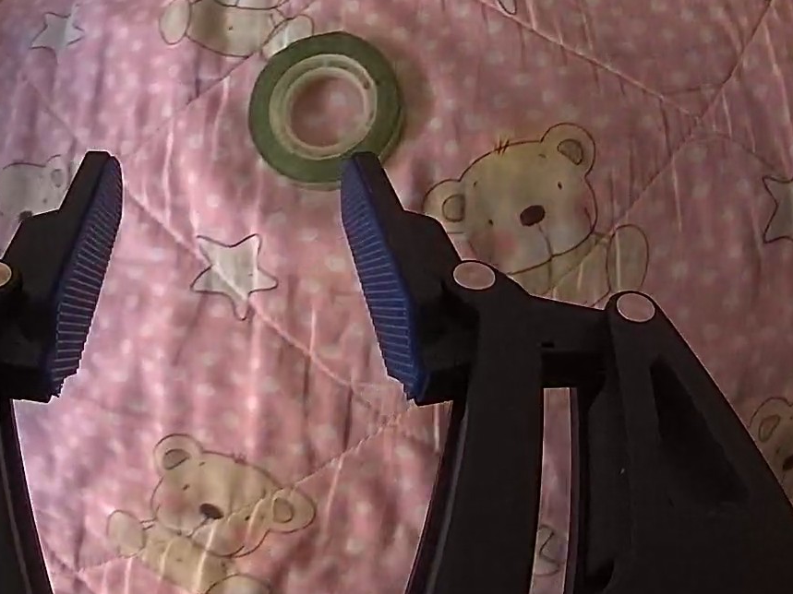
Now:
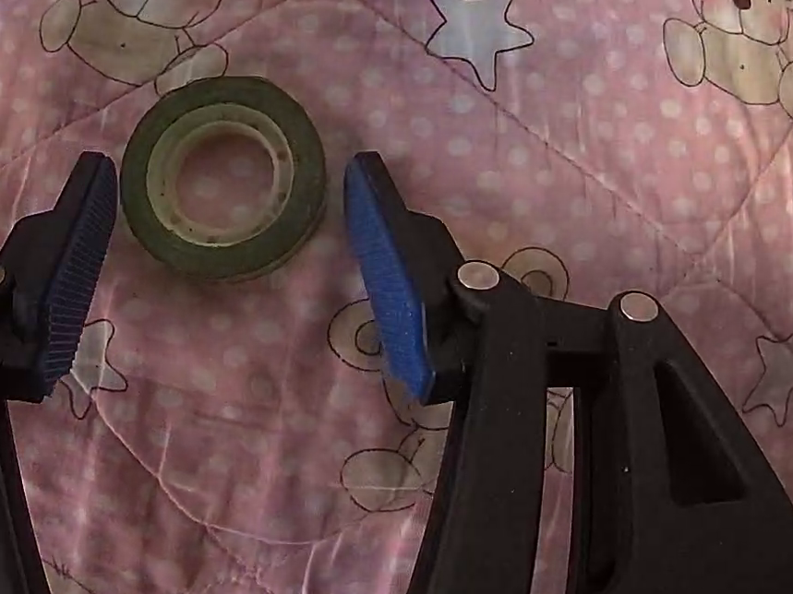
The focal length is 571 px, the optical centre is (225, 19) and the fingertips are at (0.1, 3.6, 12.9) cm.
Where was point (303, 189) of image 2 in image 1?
[386, 105]
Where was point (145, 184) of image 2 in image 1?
[270, 125]
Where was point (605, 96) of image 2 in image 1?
[602, 4]
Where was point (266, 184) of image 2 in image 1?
[358, 107]
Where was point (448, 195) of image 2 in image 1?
[492, 94]
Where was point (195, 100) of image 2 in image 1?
[294, 58]
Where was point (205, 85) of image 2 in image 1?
[300, 45]
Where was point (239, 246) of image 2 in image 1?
[346, 155]
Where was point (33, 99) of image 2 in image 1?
[166, 82]
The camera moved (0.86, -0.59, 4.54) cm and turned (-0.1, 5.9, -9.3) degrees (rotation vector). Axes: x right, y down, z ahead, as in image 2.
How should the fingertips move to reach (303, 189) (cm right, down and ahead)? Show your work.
Same point in image 1: (386, 105)
Lens distortion: small
With the camera's turn undone = (386, 105) rotated by (0.1, -5.9, 9.3) degrees = (309, 122)
Disparity in y = 122 − 189 = -67 px
Pixels from centre = 122 − 19 = 103 px
Depth = (focal length × move down − pixels from centre × move ahead) ÷ disparity = (571 × (-0.59) − 103 × 4.54) ÷ (-67) = (-336.89 − 467.62) ÷ (-67) = -804.51 ÷ (-67) = 12.0 cm
Right of the camera = (x − centre x) × depth ÷ focal length = (303 − 225) × 12.0 ÷ 571 = 1.6 cm
Down from the camera = (y − centre y) × depth ÷ focal length = (189 − 19) × 12.0 ÷ 571 = 3.6 cm
Offset = (right, down, depth) − fingertips = (1.6, 3.6, 12.0) − (0.1, 3.6, 12.9) = (1.5, 0.0, -0.9) cm
Between the fingers? yes
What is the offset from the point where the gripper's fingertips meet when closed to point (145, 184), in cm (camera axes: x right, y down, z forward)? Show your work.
Same point in image 1: (270, 125)
Lens distortion: too large to triangulate
Depth by eye ≈ 12.6 cm
Right of the camera ≈ -1.8 cm
Down from the camera ≈ 3.8 cm
Offset = (right, down, depth) − fingertips = (-1.8, 3.8, 12.6) − (0.1, 3.6, 12.9) = (-1.9, 0.2, -0.3) cm
Between the fingers? yes
